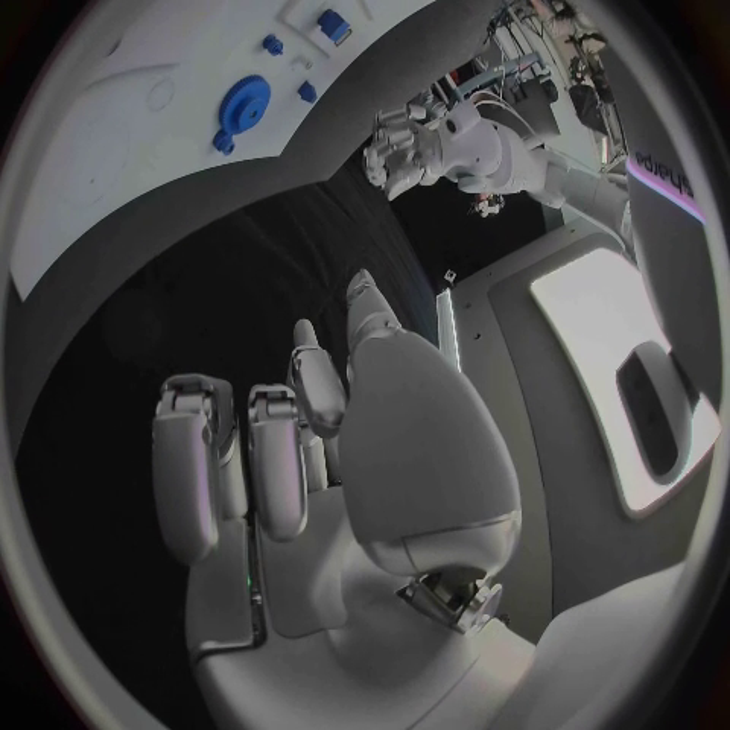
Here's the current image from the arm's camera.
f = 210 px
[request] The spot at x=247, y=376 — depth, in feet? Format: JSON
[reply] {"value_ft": 1.6}
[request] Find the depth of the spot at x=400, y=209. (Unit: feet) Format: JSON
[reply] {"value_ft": 8.0}
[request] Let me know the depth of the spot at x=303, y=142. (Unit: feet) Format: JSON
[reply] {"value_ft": 1.0}
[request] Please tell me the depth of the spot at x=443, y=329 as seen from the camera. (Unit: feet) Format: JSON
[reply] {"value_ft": 8.1}
